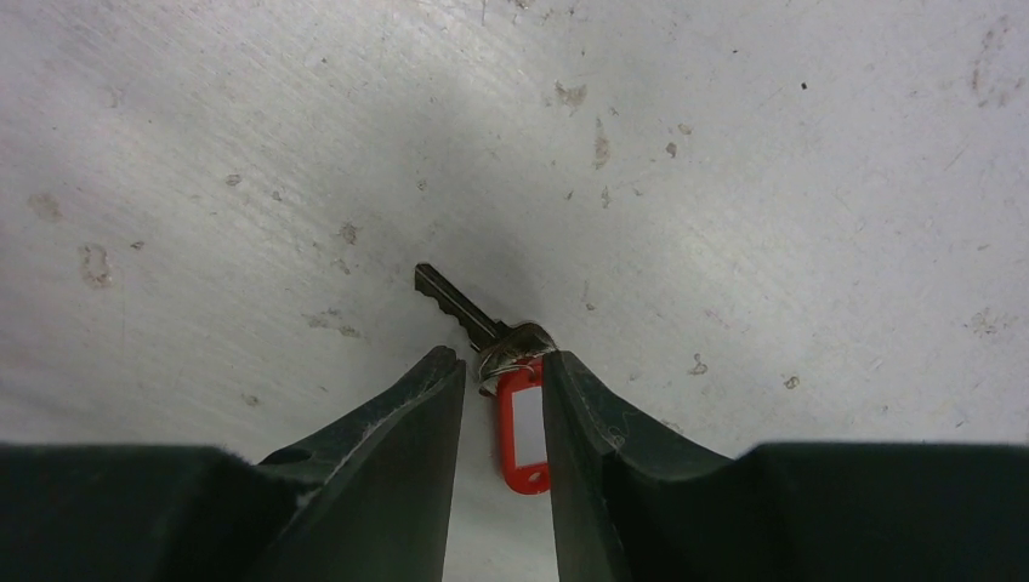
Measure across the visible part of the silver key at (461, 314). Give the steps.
Actual size ≈ 3.1 cm
Endpoints: (413, 276), (496, 341)
Size in pixels = √((496 − 413)² + (341 − 276)²) = 105 px
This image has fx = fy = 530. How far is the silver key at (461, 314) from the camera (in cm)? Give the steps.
Depth = focal length × actual size ÷ size in pixels = 530 × 3.1 ÷ 105 = 15.6 cm
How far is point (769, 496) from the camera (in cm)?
3.2
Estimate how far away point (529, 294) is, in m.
0.154
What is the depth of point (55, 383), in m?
0.139
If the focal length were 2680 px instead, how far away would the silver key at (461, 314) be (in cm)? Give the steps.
Depth = focal length × actual size ÷ size in pixels = 2680 × 3.1 ÷ 105 = 79.1 cm
